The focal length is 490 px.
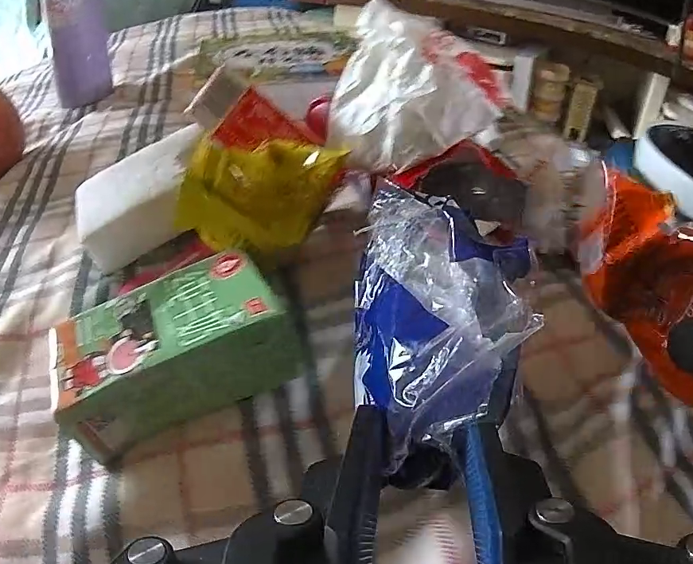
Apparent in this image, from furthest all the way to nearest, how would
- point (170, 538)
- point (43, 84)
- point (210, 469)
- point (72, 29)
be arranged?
point (43, 84)
point (72, 29)
point (210, 469)
point (170, 538)

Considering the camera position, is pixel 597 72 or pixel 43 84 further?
pixel 597 72

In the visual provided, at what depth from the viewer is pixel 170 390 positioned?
0.154 m

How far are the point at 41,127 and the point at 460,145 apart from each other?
0.392 m

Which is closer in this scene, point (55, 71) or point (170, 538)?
point (170, 538)

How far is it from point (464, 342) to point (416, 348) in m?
0.012

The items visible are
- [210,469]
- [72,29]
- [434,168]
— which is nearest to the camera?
[210,469]

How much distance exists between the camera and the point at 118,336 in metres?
0.154

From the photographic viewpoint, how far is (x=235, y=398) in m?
0.171

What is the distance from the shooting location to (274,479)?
0.152 meters

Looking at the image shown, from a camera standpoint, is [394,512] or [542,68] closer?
[394,512]

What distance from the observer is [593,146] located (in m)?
1.151

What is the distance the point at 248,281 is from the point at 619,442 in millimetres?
150

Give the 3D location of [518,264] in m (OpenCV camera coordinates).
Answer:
(0.051, -0.006, 0.140)

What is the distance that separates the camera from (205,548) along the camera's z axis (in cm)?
7.4

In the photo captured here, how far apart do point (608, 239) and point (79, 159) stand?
0.347 m

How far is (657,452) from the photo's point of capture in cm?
15.2

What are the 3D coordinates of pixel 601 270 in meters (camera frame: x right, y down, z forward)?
(0.092, -0.005, 0.160)

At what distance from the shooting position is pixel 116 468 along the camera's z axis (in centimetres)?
15.3

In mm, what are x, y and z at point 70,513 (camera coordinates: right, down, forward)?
(-100, 78, 138)

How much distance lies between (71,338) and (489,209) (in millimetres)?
176

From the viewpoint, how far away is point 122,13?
4.352 feet

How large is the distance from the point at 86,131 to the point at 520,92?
1.092 meters
